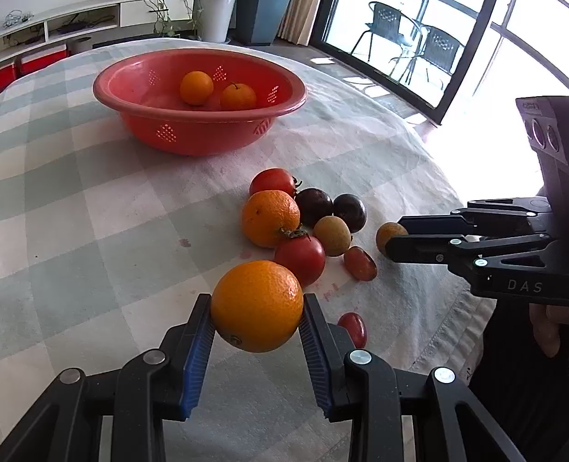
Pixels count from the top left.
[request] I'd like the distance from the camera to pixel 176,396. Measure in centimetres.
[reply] ~6.2 centimetres
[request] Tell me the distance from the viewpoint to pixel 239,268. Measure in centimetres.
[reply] ~11.2 centimetres
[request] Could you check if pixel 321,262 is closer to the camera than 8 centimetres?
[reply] nope
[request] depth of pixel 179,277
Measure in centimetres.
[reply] ~16.9 centimetres
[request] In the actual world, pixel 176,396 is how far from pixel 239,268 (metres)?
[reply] ~0.058 metres
